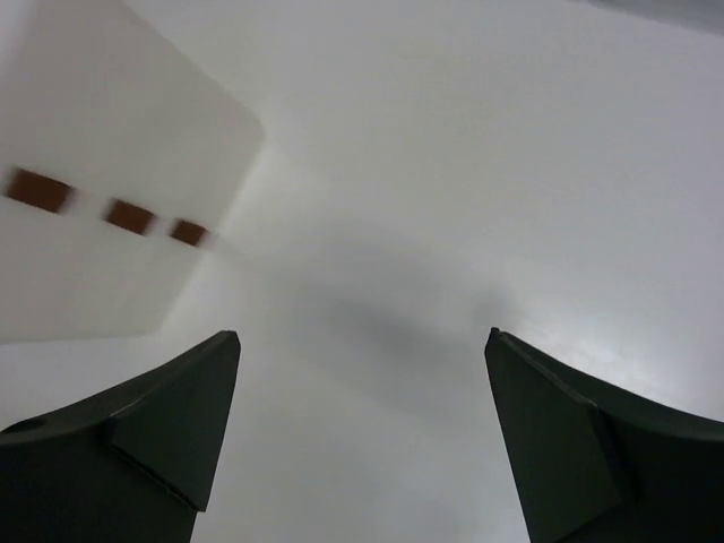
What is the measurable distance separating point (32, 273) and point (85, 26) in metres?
0.18

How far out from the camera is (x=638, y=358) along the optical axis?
0.36 m

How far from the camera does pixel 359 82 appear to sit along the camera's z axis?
44.0 centimetres

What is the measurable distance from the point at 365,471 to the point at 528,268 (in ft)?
0.78

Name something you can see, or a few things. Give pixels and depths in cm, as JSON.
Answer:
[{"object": "box", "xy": [102, 147], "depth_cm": 31.6}]

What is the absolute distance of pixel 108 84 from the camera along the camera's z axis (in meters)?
0.30

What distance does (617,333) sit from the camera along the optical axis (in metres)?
0.37

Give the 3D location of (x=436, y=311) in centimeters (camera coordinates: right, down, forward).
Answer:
(6.0, 3.2, 40.8)

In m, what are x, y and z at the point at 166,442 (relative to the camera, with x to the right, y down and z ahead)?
(-0.043, 0.035, 0.094)

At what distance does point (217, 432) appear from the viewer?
0.410ft

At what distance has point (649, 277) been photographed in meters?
0.37

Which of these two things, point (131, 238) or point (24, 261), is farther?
point (131, 238)

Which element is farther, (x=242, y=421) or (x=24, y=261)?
(x=242, y=421)

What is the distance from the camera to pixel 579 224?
0.38m

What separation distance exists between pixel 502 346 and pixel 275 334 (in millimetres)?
342

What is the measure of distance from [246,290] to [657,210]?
0.38 meters

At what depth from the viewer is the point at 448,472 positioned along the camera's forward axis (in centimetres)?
39.6

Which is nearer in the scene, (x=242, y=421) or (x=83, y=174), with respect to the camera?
(x=83, y=174)
